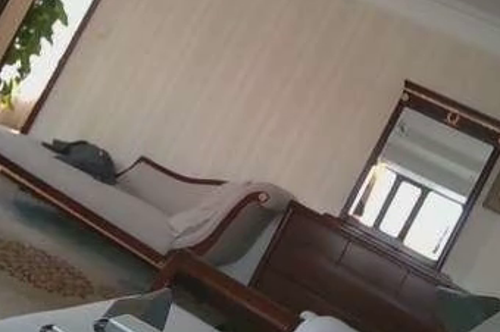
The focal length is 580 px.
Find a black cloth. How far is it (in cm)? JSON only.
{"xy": [80, 153], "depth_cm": 379.7}
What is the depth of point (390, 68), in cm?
378.8
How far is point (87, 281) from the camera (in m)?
2.94
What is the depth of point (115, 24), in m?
4.25
